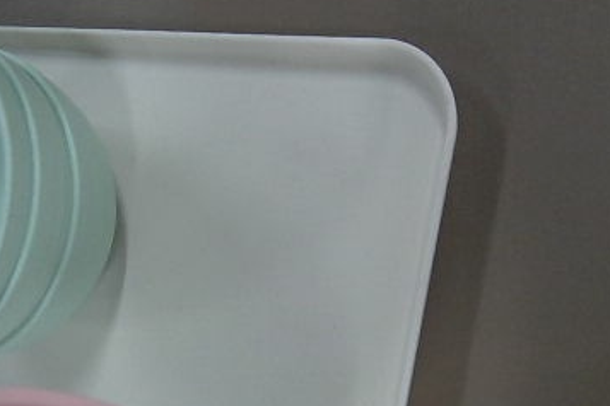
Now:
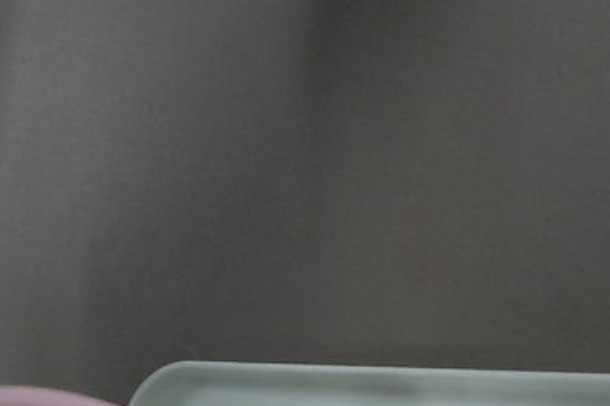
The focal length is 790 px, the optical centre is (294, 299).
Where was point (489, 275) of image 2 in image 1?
out of view
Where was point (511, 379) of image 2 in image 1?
[184, 44]
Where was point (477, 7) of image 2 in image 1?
out of view
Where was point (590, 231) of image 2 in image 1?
out of view
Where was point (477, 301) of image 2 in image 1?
out of view
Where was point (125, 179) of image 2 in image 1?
out of view
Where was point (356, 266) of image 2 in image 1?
out of view
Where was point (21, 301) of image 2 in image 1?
out of view
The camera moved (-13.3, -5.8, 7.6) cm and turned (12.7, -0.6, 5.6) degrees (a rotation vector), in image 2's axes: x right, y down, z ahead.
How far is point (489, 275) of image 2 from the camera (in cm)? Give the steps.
In image 1: out of view, so can't triangulate
Depth by eye ≈ 31.0 cm
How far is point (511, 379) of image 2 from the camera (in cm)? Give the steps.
In image 1: (184, 44)
Lens distortion: small
Corrected for the turn = (184, 44) rotated by (-12.7, 0.6, -5.6) degrees = (182, 238)
Parallax in x = 182 − 511 = -329 px
Pixels from centre = 182 − 294 = -112 px
Depth = (focal length × move right − pixels from centre × move ahead) ÷ parallax = (790 × (-13.3) − (-112) × 7.6) ÷ (-329) = (-10507 − (-851.2)) ÷ (-329) = -9655.8 ÷ (-329) = 29.3 cm
